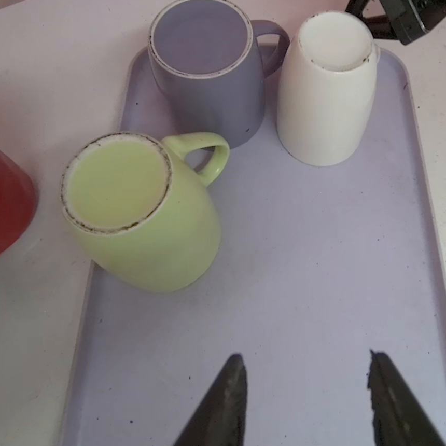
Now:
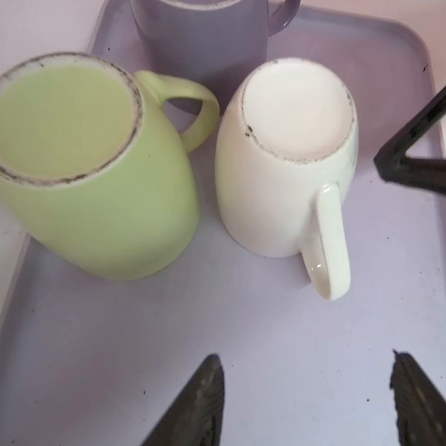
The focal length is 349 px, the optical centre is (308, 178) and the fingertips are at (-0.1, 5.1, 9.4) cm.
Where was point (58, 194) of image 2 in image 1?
[120, 238]
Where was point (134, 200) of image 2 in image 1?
[171, 235]
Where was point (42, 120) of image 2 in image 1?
[104, 186]
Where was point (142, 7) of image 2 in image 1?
[162, 76]
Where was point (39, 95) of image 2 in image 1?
[100, 169]
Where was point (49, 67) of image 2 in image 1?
[103, 145]
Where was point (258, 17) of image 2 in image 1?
[253, 69]
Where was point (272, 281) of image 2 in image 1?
[283, 282]
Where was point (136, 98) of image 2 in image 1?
[166, 161]
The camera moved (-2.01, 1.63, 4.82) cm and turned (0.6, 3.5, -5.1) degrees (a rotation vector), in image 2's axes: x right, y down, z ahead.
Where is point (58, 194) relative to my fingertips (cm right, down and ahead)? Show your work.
Match in image 1: (120, 238)
Lens distortion: small, but non-square pixels can throw off triangulation
Estimated depth ≈ 12.4 cm
Right of the camera = (x - centre x) × depth / focal length = (58 - 308) × 12.4 / 349 = -8.9 cm
Down from the camera = (y - centre y) × depth / focal length = (194 - 178) × 12.4 / 349 = 0.6 cm
From the fingertips = (right, down, depth) - fingertips = (-8.9, 0.6, 12.4) - (-0.1, 5.1, 9.4) = (-8.8, -4.5, 3.0) cm
Between the fingers? no
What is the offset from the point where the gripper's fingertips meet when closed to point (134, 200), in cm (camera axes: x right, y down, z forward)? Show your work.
Match in image 1: (171, 235)
Lens distortion: small, but non-square pixels can throw off triangulation
Estimated depth ≈ 14.4 cm
Right of the camera = (x - centre x) × depth / focal length = (134 - 308) × 14.4 / 349 = -7.2 cm
Down from the camera = (y - centre y) × depth / focal length = (200 - 178) × 14.4 / 349 = 0.9 cm
From the fingertips = (right, down, depth) - fingertips = (-7.2, 0.9, 14.4) - (-0.1, 5.1, 9.4) = (-7.1, -4.2, 5.0) cm
Between the fingers? no
